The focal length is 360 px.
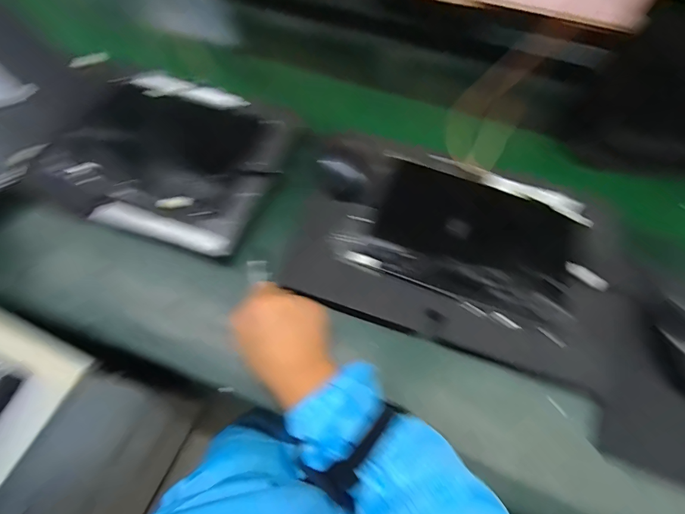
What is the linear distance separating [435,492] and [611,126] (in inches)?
27.35

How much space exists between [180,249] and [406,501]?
1.206 feet

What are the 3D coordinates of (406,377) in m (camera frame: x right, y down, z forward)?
(0.080, 0.151, 0.450)

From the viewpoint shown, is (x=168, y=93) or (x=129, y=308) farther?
(x=168, y=93)

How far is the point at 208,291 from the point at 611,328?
489 millimetres

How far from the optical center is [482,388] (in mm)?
425

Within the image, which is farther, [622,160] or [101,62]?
[622,160]

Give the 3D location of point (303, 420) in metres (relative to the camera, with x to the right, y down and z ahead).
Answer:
(-0.035, 0.146, 0.319)

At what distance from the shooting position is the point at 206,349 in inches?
16.44

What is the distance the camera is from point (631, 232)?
1.588 feet

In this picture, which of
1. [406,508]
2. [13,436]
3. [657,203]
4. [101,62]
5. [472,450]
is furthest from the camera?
[657,203]

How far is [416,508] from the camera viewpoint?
27.8 centimetres

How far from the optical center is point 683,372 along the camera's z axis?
1.343 ft

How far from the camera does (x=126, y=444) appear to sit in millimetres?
698

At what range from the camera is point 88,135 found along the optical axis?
1.621 feet

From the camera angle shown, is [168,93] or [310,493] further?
[168,93]

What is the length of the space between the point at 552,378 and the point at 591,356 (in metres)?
0.054

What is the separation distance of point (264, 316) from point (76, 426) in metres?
0.421

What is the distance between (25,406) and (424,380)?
0.543 meters

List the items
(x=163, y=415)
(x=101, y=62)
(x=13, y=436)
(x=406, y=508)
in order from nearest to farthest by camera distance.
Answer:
(x=406, y=508) < (x=13, y=436) < (x=101, y=62) < (x=163, y=415)

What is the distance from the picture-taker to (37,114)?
18.83 inches

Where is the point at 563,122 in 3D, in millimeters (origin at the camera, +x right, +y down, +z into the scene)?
(407, -247, 660)

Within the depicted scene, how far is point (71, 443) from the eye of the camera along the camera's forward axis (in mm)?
544
